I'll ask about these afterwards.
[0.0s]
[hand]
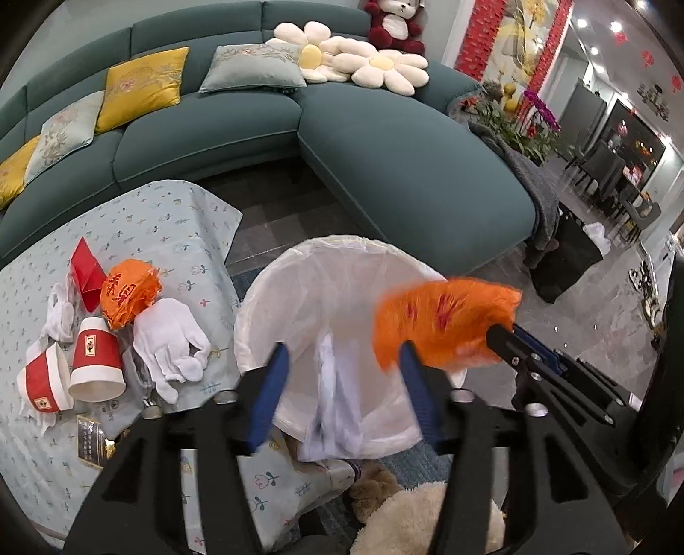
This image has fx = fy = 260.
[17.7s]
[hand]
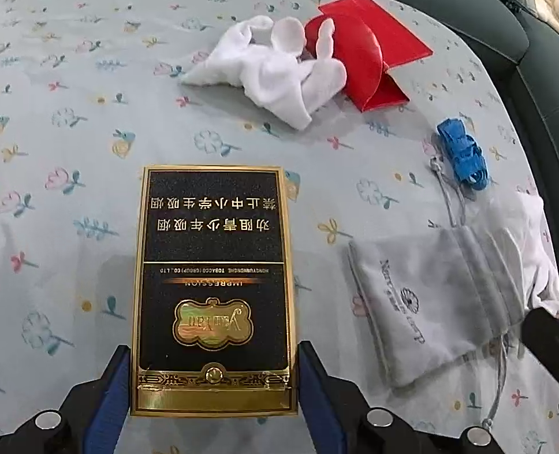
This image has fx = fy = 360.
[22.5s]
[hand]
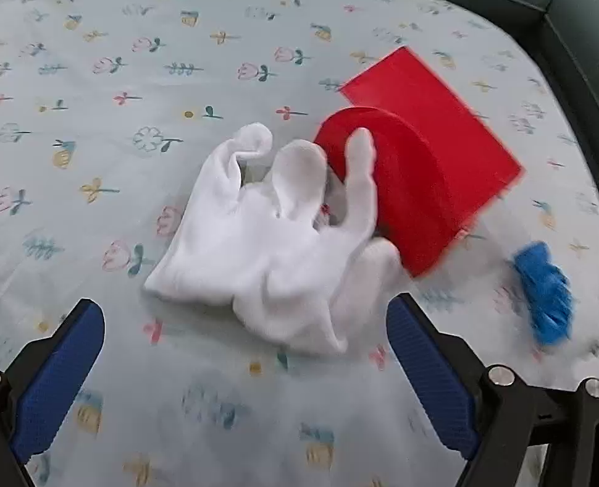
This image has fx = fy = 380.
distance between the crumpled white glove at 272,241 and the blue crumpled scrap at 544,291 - 14 cm
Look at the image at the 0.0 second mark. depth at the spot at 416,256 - 53 cm
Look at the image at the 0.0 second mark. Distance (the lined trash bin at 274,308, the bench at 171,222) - 22 cm
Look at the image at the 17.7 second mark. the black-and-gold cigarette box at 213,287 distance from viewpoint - 12 cm
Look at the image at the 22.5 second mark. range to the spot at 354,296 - 15 cm
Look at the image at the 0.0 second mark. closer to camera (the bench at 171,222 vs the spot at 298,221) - the bench at 171,222
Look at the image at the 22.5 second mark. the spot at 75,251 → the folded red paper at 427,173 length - 16 cm
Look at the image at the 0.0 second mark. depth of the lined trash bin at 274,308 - 31 cm
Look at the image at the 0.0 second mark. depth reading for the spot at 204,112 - 68 cm
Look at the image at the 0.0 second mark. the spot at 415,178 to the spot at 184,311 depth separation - 32 cm
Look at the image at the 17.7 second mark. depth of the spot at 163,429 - 12 cm
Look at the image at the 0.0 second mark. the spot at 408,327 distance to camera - 20 cm
